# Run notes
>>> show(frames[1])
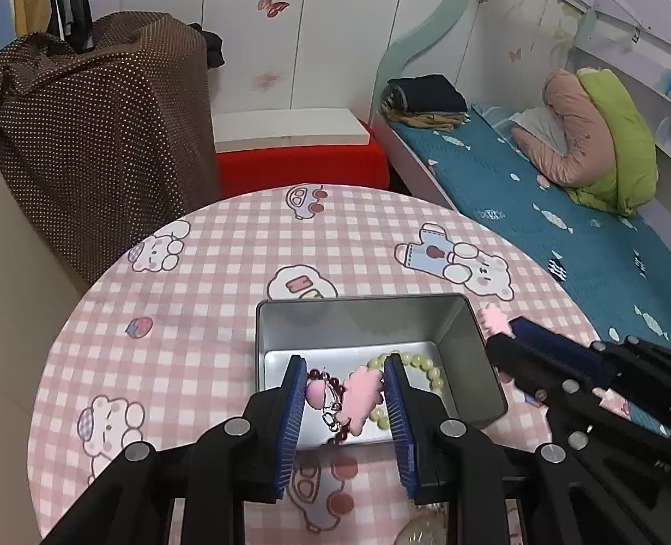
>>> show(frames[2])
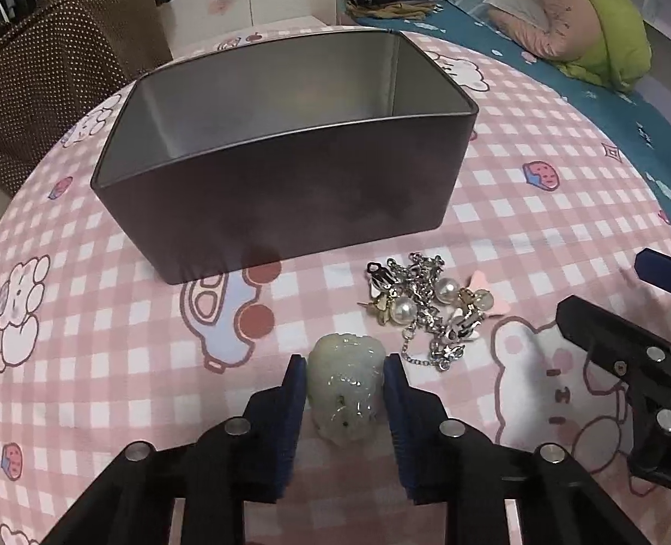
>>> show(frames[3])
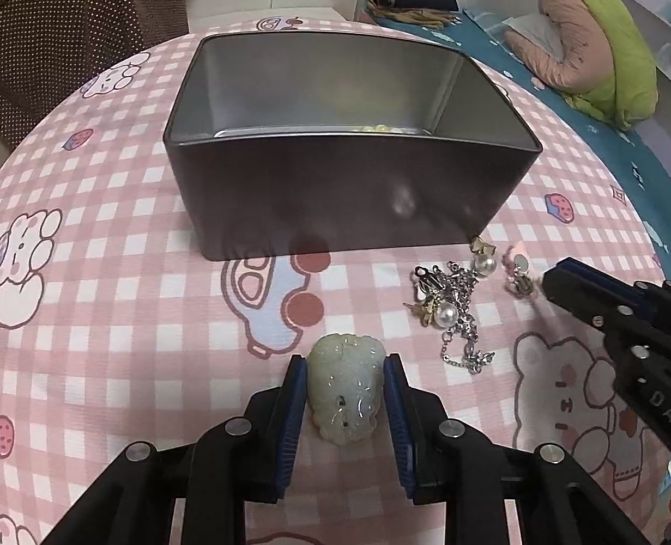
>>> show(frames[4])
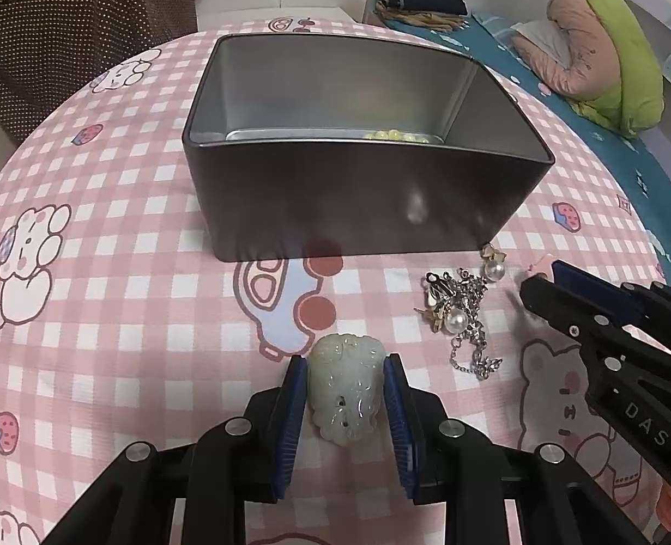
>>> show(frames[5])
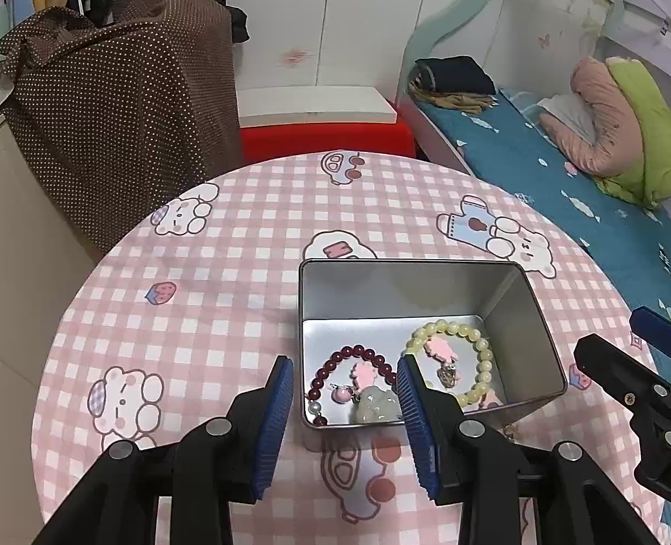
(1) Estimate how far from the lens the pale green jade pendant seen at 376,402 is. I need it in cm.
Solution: 20 cm
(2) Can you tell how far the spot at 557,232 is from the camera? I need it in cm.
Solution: 34 cm
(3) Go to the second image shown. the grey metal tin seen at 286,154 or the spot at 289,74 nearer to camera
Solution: The grey metal tin seen at 286,154
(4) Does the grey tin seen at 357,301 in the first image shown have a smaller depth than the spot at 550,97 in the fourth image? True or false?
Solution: True
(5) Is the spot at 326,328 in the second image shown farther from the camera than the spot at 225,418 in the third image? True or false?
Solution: True
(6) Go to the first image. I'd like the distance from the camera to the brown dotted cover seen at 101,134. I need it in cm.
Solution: 55 cm
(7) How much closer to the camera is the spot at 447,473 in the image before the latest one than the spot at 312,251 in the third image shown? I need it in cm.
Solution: 9 cm
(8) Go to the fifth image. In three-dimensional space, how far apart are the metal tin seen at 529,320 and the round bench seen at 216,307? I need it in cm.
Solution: 22 cm
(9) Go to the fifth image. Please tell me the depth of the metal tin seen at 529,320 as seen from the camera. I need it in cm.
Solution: 19 cm
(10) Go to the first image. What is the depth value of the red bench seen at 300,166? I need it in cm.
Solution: 124 cm
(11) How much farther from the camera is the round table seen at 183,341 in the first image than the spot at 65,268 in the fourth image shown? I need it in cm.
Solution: 12 cm
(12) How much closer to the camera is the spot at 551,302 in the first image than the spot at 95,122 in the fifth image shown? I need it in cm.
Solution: 23 cm
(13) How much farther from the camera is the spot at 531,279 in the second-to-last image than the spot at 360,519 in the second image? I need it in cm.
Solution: 4 cm
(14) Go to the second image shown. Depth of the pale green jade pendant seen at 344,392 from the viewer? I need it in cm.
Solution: 12 cm
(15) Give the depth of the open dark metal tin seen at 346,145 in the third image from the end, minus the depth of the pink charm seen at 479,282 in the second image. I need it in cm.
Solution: -4 cm
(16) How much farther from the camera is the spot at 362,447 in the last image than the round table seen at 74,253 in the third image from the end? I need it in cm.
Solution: 4 cm
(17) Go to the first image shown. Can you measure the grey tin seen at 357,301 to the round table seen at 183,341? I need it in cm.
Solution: 15 cm
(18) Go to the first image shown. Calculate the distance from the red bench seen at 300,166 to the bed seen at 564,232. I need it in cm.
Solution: 99 cm
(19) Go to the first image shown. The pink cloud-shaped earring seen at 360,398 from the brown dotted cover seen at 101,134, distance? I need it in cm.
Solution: 76 cm
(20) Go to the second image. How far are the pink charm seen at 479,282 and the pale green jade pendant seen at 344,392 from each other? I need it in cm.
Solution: 8 cm
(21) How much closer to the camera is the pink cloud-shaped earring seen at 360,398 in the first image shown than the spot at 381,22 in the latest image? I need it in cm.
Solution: 102 cm
